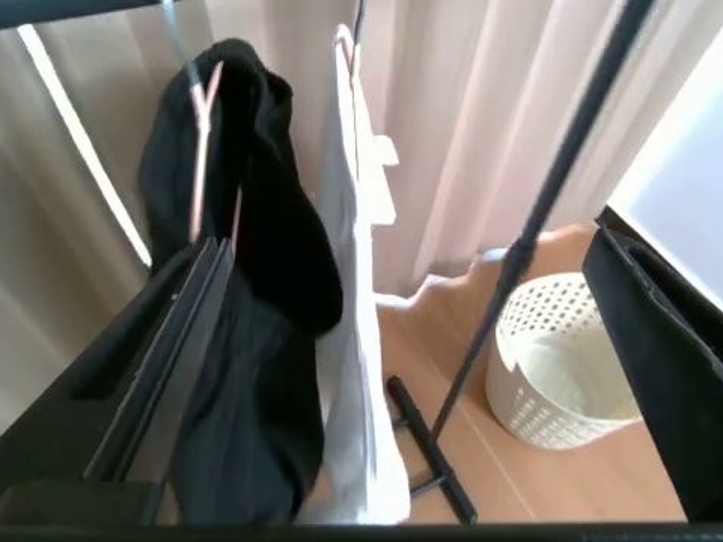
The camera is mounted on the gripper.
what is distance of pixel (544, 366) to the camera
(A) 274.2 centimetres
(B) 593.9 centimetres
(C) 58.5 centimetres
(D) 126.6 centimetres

D

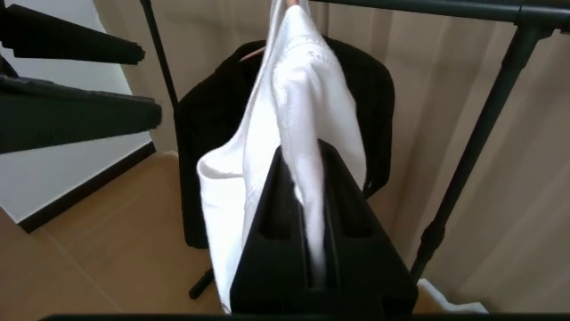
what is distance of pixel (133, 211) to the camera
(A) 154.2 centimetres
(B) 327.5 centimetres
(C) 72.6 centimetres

A

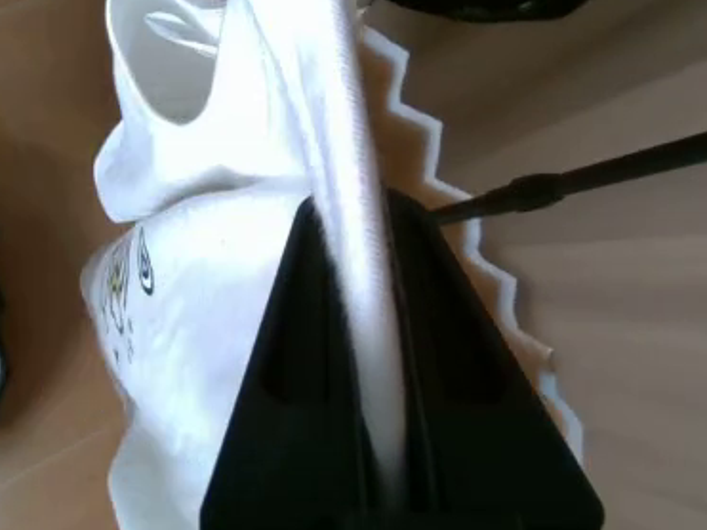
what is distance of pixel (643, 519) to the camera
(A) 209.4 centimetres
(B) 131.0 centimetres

B

